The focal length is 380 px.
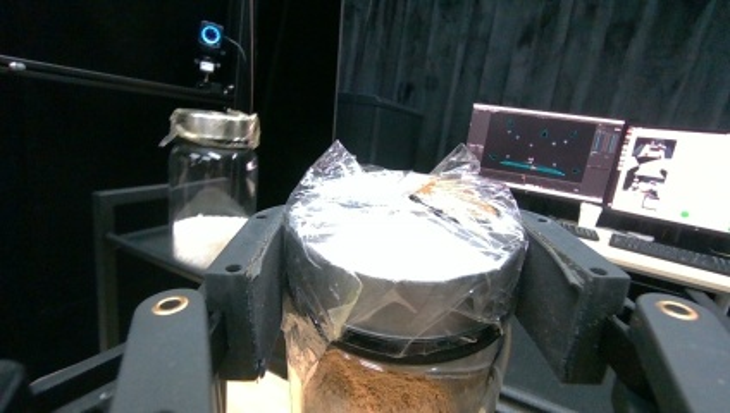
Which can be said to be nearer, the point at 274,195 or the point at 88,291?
the point at 88,291

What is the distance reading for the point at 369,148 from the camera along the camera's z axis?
1592mm

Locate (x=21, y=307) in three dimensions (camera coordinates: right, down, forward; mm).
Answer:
(-920, 270, 996)

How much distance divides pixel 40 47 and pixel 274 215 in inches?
45.95

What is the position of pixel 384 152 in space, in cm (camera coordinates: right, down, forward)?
(9.1, -25.2, 174.3)

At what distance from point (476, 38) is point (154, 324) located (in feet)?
7.198

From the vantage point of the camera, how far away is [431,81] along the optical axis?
2090 millimetres

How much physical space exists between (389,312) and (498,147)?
1.849m

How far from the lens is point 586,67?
1.748m

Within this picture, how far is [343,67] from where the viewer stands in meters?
2.306

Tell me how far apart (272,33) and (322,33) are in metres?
0.212

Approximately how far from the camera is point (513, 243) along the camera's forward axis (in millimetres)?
79

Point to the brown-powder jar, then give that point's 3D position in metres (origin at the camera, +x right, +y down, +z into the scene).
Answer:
[405,258], at (0.008, 0.010, 0.073)

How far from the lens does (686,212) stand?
4.673 feet

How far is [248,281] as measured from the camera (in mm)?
69

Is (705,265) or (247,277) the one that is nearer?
(247,277)

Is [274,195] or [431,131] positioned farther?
[431,131]

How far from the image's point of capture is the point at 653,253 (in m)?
1.274
